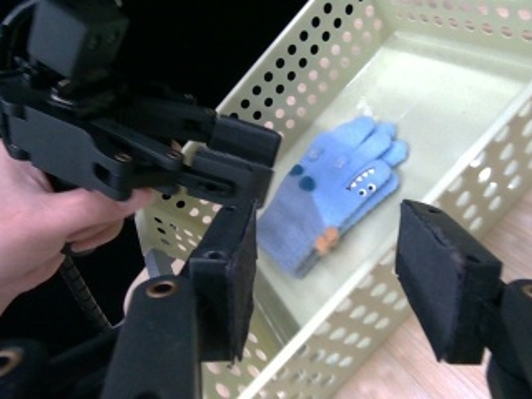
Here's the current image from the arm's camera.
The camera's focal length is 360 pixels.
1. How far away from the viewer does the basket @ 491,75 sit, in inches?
Somewhere near 10.1 in.
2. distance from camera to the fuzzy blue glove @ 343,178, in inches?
Roughly 10.5 in.
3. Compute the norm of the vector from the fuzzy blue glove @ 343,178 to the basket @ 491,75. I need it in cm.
I get 12.8 cm.
